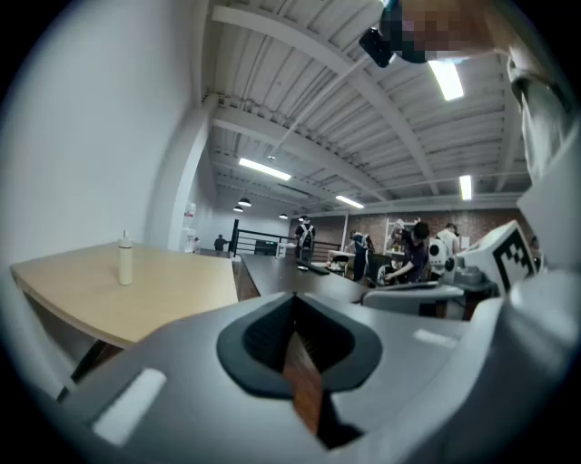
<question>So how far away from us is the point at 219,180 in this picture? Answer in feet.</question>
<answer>I'd say 15 ft.</answer>
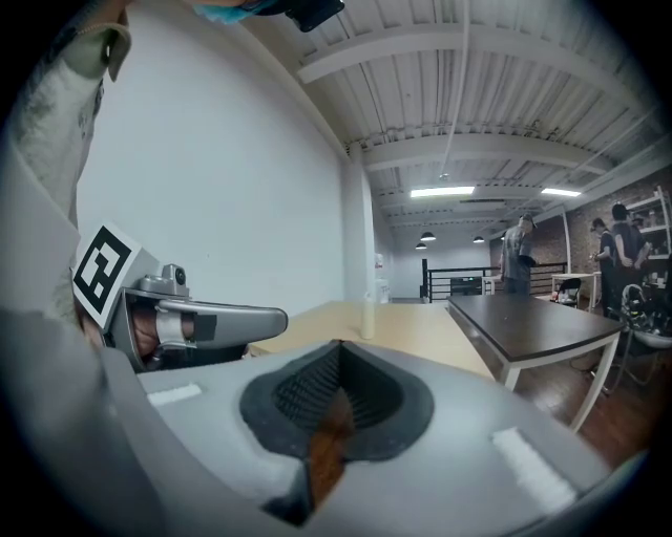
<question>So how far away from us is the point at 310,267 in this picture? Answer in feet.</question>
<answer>I'd say 4 ft.</answer>
